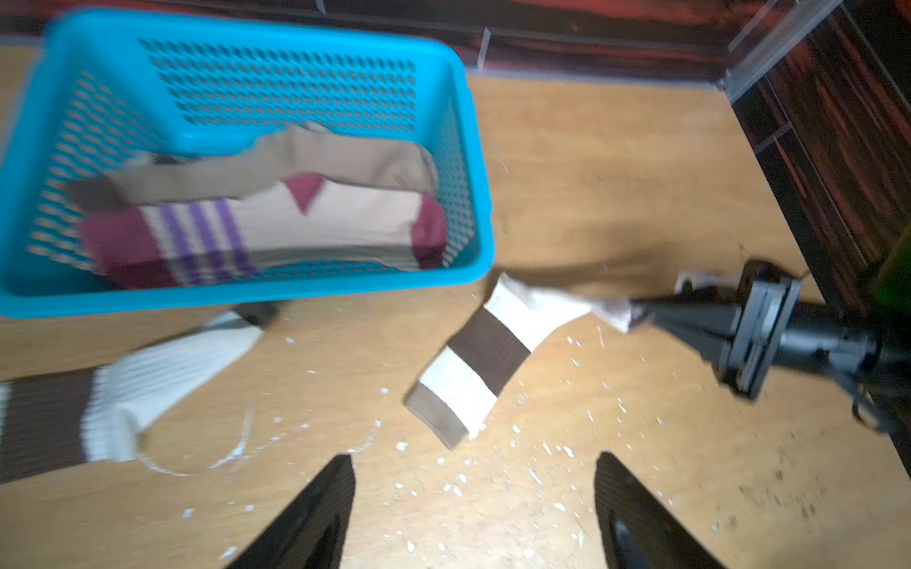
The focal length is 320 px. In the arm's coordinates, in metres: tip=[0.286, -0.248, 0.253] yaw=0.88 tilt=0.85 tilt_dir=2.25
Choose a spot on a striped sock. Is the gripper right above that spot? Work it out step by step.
Striped sock: pixel (295, 222)
Spot straight below the gripper: (406, 430)
Offset right in the picture ≈ -0.126 m
Offset up in the picture ≈ 0.187 m
Picture right, in the arm's axes = (cos(yaw), sin(yaw)) = (cos(0.88), sin(0.88)) = (0.637, 0.771)
Picture up, in the arm's axes = (-sin(yaw), cos(yaw)) = (-0.771, 0.637)
Move = offset right · picture right + offset up · picture up = -0.126 · (0.637, 0.771) + 0.187 · (-0.771, 0.637) = (-0.224, 0.022) m
Target = tip + move = (0.286, -0.248) + (-0.224, 0.022) = (0.062, -0.226) m
Length of the move = √((-0.224)² + 0.022²) = 0.225 m
Lined up (within 0.02 m)? 0.225 ≥ 0.02, so no
